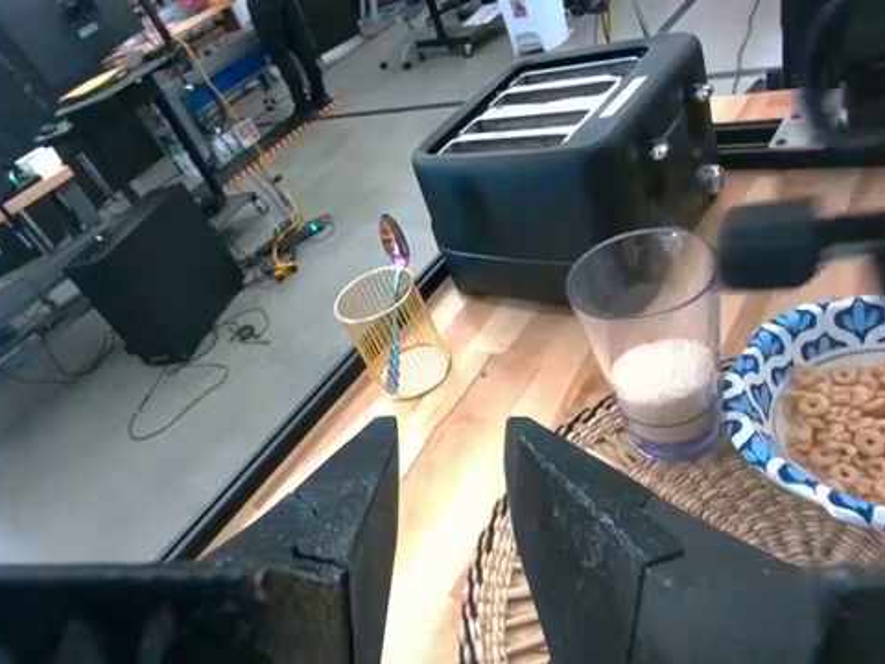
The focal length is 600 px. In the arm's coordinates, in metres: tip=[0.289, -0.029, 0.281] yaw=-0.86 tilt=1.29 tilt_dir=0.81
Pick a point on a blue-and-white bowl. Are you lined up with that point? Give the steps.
Blue-and-white bowl: pixel (858, 329)
Spot straight below the gripper: below the picture
Error right in the picture ≈ 0.233 m
Error up in the picture ≈ 0.245 m
Picture right, in the arm's axes = (cos(yaw), sin(yaw)) = (cos(-0.86), sin(-0.86)) = (0.652, -0.758)
Picture up, in the arm's axes = (-sin(yaw), cos(yaw)) = (0.758, 0.652)
Move = error right × picture right + error up × picture up = 0.233 × (0.652, -0.758) + 0.245 × (0.758, 0.652) = (0.338, -0.017) m
Goal = tip + move = (0.289, -0.029) + (0.338, -0.017) = (0.627, -0.046) m
Length of the move = √(0.338² + (-0.017)²) = 0.338 m
Lined up (within 0.02 m)? 0.338 ≥ 0.02, so no
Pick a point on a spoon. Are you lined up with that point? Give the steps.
Spoon: pixel (395, 246)
Spot straight below the gripper: below the picture
Error right in the picture ≈ -0.071 m
Error up in the picture ≈ 0.410 m
Picture right, in the arm's axes = (cos(yaw), sin(yaw)) = (cos(-0.86), sin(-0.86)) = (0.652, -0.758)
Picture up, in the arm's axes = (-sin(yaw), cos(yaw)) = (0.758, 0.652)
Move = error right × picture right + error up × picture up = -0.071 × (0.652, -0.758) + 0.410 × (0.758, 0.652) = (0.264, 0.321) m
Goal = tip + move = (0.289, -0.029) + (0.264, 0.321) = (0.553, 0.292) m
Length of the move = √(0.264² + 0.321²) = 0.416 m
Lined up (within 0.02 m)? 0.416 ≥ 0.02, so no
